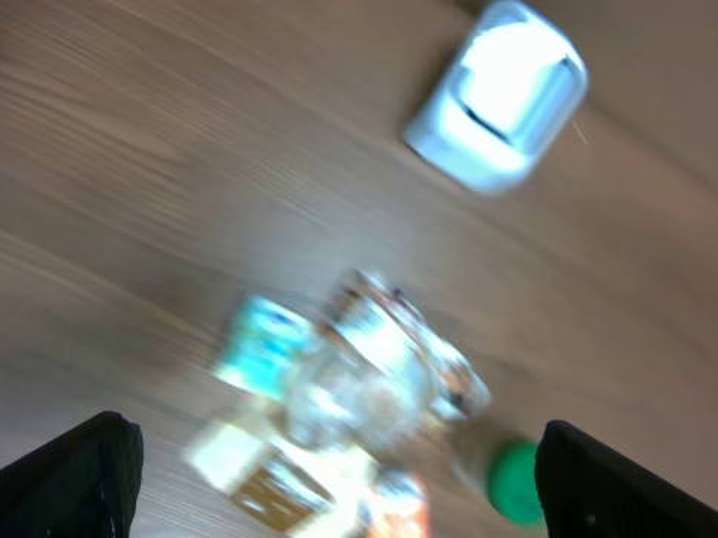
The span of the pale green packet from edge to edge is 6 cm.
